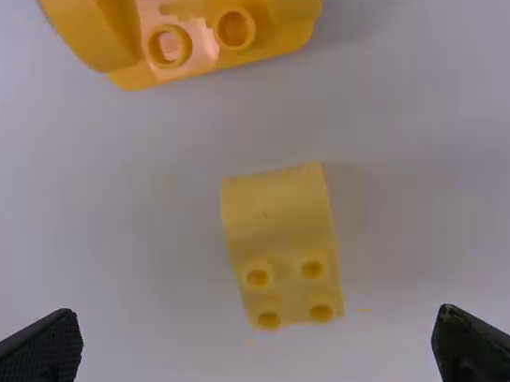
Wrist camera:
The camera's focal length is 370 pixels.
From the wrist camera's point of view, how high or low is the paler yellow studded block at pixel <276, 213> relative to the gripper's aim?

Up 21 millimeters.

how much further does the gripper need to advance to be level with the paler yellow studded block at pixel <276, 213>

23 millimeters.

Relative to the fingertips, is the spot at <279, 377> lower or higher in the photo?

Lower.

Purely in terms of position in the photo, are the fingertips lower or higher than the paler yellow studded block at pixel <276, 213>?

Lower.

